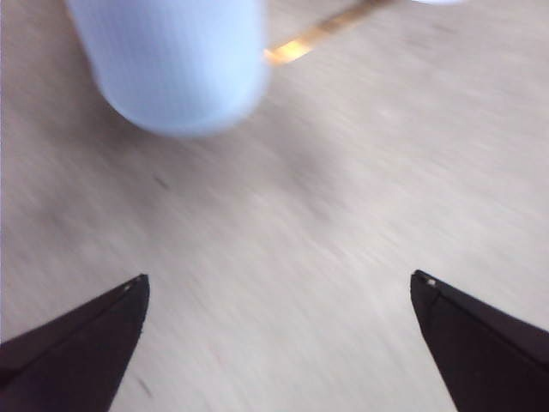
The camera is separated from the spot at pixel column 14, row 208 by 8.7 inches.
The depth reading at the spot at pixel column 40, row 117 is 8.9 inches.
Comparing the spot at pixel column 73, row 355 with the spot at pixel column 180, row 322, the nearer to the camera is the spot at pixel column 73, row 355.
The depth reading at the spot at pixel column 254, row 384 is 9.4 inches.
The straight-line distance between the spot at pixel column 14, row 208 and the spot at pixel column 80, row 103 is 2.8 inches.
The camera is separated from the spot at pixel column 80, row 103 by 9.0 inches.
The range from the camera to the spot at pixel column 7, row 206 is 8.7 inches.
